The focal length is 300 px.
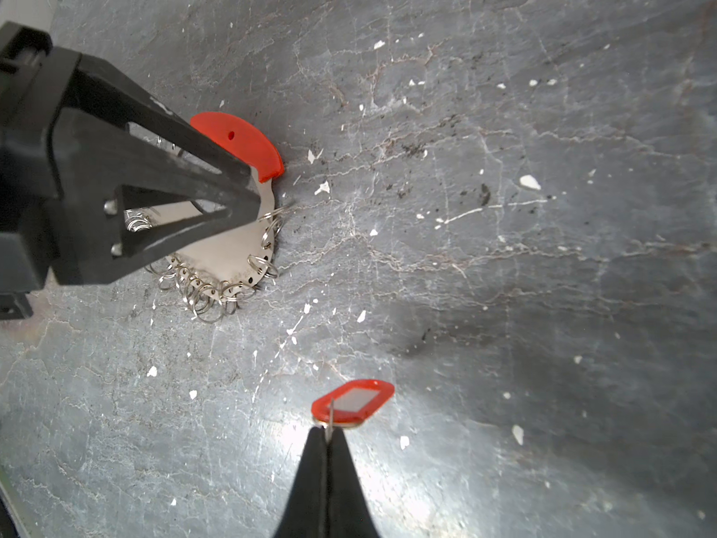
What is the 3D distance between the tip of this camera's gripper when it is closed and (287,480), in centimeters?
10.8

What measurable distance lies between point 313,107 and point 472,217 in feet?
0.420

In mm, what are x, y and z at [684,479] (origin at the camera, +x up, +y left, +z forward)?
(-69, -113, 117)

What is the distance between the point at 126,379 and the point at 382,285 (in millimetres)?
242

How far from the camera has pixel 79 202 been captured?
0.320 feet

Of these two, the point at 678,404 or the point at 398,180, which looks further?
the point at 398,180

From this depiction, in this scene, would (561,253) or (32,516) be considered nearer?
(561,253)

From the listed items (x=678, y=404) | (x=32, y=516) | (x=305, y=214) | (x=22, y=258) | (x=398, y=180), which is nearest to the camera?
(x=22, y=258)

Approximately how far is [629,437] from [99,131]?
0.724 feet

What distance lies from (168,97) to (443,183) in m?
0.280

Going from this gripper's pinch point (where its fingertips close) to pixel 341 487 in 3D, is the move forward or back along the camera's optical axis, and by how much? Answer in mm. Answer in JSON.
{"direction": "back", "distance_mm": 26}

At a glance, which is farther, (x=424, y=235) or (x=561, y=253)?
(x=424, y=235)

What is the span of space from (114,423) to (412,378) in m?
0.264

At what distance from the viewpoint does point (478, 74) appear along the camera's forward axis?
16.5cm

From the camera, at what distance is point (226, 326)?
20.7 cm

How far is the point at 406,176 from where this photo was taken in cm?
17.2

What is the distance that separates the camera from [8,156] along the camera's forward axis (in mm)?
81

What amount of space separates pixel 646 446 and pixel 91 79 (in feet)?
0.844

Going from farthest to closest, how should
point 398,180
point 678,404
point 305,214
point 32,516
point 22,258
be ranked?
point 32,516, point 305,214, point 398,180, point 678,404, point 22,258

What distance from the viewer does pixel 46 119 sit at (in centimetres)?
8.9

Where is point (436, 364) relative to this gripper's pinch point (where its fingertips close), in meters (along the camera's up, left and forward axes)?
(0.007, -0.048, 0.059)

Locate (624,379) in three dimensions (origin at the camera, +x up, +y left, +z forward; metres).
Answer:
(-0.040, -0.101, 0.127)

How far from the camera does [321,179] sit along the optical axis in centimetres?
19.3

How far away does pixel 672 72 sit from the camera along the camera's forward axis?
135 millimetres

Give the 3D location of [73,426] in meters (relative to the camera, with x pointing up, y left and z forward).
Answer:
(-0.143, 0.278, 0.266)

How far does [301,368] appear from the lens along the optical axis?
180mm

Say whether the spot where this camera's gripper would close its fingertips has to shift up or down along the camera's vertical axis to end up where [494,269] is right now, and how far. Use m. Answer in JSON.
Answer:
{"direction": "up", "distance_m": 0.051}
